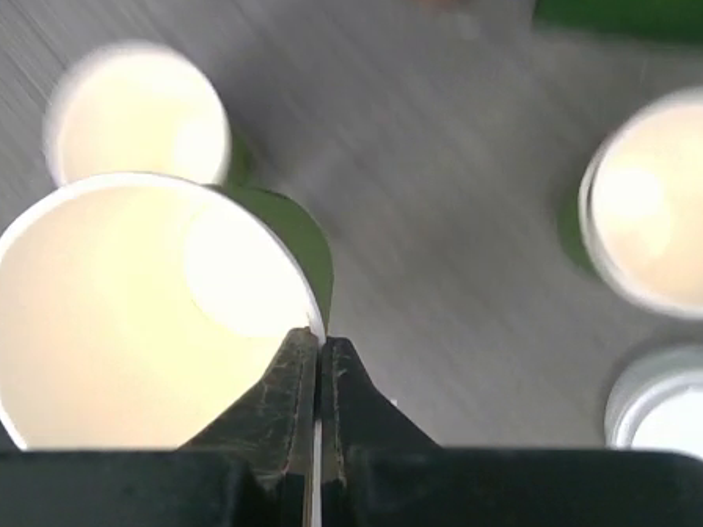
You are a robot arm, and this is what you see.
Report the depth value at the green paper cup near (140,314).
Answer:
18.9 centimeters or so.
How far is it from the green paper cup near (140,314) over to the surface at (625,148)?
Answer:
Estimated: 20.1 centimeters.
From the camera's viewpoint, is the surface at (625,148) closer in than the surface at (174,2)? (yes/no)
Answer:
yes
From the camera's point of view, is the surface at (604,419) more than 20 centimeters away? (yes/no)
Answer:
yes
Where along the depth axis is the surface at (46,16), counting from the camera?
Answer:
About 41.2 centimeters from the camera.
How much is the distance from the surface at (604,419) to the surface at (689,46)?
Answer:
They're about 22.5 centimeters apart.
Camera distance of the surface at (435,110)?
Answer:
It's 38.7 centimeters away.
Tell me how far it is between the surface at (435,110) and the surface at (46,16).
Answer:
Roughly 27.2 centimeters.
